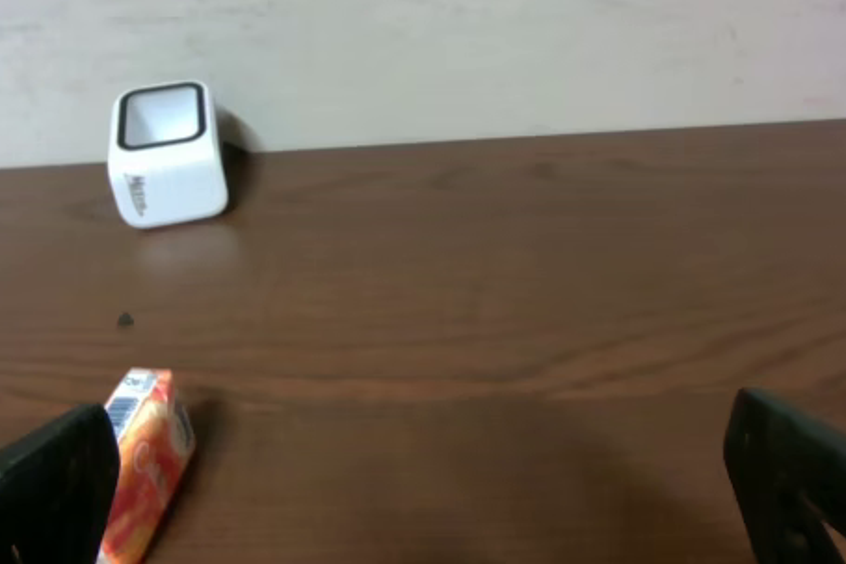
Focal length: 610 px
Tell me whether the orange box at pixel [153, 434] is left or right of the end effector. left
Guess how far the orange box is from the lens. 253 mm
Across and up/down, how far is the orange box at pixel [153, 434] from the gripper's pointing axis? 109 mm left / 112 mm down
